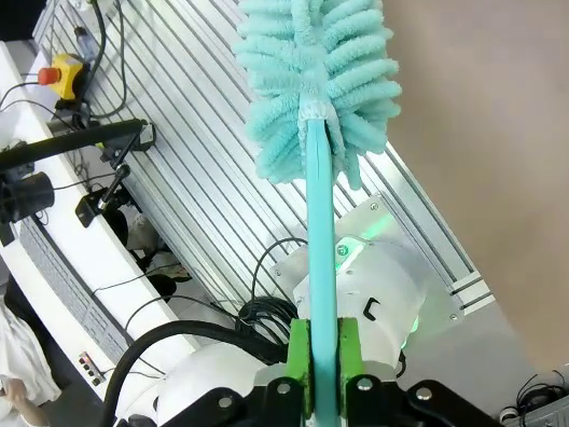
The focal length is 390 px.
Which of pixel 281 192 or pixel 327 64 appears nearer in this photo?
pixel 327 64

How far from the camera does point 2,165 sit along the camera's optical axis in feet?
1.17

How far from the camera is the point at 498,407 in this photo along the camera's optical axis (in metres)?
1.31

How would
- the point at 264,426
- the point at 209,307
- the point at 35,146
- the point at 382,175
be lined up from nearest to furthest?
the point at 264,426 → the point at 35,146 → the point at 382,175 → the point at 209,307

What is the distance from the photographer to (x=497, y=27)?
295 millimetres

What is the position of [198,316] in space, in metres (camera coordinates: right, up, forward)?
(-0.175, -0.207, 0.757)

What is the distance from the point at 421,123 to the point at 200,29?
0.41 m

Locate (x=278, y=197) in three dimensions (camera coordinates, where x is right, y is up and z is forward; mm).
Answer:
(-10, 25, 619)

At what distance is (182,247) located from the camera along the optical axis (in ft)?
2.46

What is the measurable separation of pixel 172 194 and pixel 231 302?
238 millimetres

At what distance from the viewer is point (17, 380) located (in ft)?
3.46

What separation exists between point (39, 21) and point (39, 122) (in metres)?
0.31

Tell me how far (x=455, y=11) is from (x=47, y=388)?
1599 mm

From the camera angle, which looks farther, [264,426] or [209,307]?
[209,307]

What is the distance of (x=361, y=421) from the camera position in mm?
86

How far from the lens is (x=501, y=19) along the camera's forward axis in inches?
11.46

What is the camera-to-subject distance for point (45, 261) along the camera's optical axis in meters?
0.81

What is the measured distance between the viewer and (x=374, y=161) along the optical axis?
1.740 ft

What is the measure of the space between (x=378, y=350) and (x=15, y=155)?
1.523 feet

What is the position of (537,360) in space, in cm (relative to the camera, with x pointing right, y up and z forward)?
(30.9, -17.9, 38.1)

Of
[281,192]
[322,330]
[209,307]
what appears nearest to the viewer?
[322,330]

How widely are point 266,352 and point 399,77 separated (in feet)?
0.94

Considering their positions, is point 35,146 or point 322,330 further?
point 35,146
